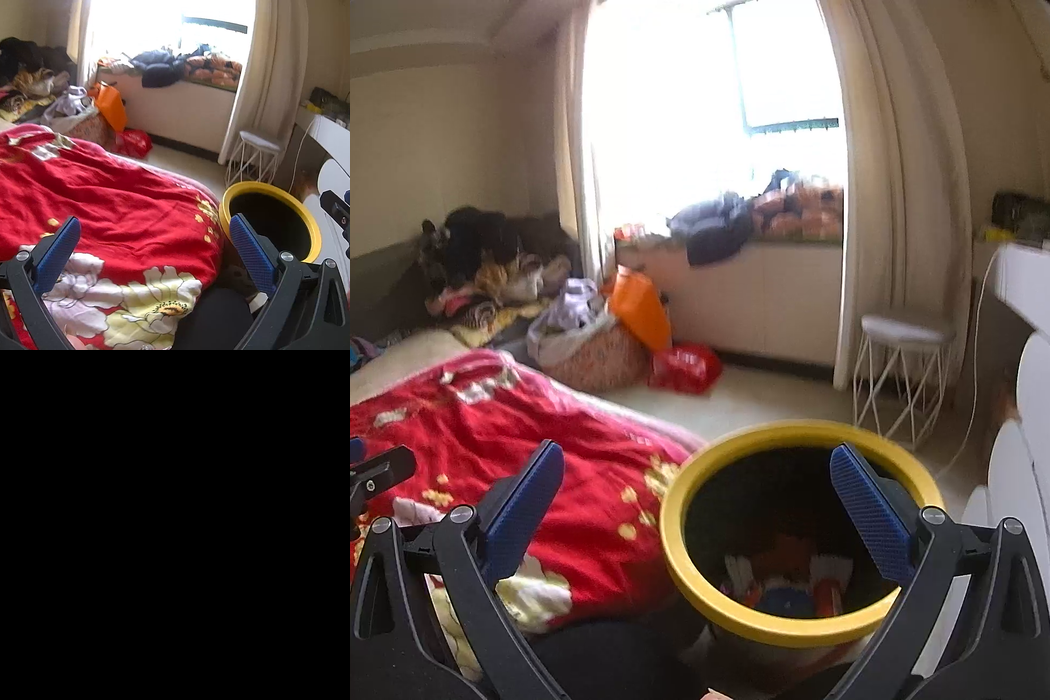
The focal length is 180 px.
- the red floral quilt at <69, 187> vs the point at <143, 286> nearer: the point at <143, 286>
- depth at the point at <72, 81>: 145.4 cm
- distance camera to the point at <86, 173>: 37.2 cm
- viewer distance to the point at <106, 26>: 139.3 cm
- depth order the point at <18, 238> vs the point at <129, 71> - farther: the point at <129, 71>
